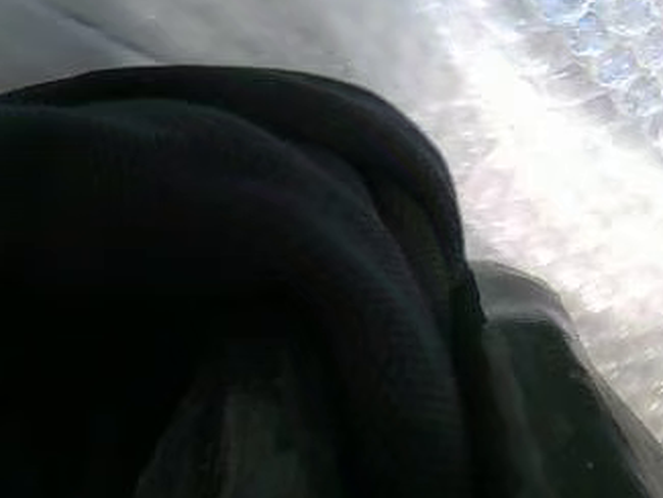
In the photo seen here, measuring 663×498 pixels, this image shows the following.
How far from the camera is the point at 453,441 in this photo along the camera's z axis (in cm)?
6.2

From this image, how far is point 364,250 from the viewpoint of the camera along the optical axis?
6.8cm

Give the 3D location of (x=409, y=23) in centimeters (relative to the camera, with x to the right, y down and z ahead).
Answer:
(1.3, -3.8, 14.1)

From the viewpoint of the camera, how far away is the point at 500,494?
0.059 meters

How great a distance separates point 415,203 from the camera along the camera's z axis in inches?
3.34

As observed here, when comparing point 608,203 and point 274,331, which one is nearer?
point 274,331

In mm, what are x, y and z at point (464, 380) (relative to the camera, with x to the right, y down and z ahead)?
(11, 11, 69)

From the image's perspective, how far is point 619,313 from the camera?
173mm

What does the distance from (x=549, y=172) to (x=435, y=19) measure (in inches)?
1.44

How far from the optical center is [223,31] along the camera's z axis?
13.0 cm

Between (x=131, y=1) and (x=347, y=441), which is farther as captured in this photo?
(x=131, y=1)

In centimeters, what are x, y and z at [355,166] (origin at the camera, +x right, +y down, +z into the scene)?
(0.2, -0.8, 8.4)

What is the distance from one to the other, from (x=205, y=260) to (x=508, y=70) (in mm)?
97

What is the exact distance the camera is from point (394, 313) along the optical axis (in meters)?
0.065

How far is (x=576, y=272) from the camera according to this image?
164mm

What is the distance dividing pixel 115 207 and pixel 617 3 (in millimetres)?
119

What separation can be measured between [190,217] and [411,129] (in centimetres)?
3.3

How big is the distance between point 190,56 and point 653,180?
9.6 centimetres

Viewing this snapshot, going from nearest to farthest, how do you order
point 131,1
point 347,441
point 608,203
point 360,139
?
point 347,441 < point 360,139 < point 131,1 < point 608,203

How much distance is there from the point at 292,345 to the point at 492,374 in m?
0.016

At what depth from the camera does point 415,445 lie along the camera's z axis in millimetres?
61

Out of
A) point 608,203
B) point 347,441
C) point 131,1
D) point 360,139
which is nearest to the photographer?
point 347,441

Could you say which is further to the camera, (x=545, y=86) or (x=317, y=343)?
(x=545, y=86)
